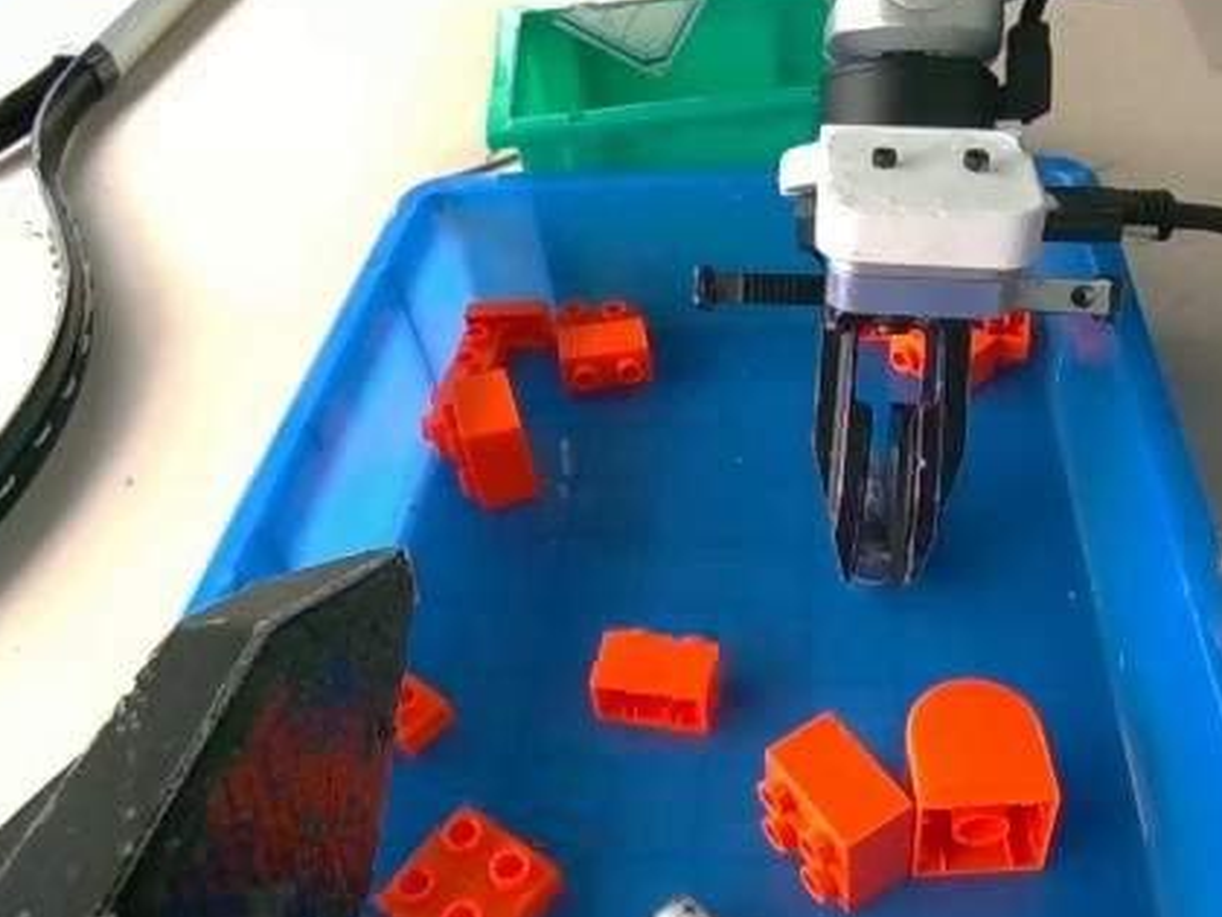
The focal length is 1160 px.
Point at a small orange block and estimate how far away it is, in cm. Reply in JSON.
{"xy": [839, 810], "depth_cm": 23.4}
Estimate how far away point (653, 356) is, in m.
0.395
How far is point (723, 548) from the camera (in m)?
0.328
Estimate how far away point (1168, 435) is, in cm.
27.4
